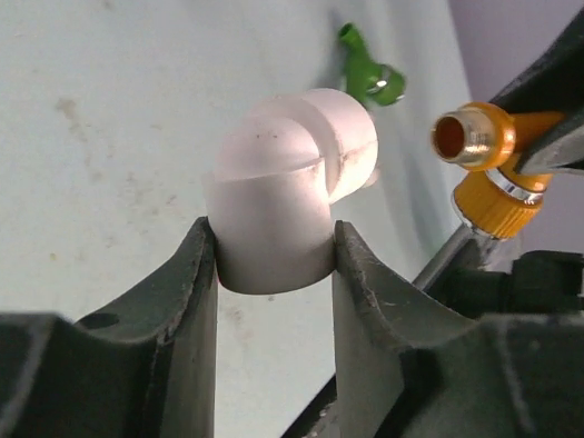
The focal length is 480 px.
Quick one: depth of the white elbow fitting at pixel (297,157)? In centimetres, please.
12.0 cm
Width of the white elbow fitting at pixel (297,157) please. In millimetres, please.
32 mm
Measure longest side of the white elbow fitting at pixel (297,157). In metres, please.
0.063 m
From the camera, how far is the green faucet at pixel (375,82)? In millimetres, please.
461 mm
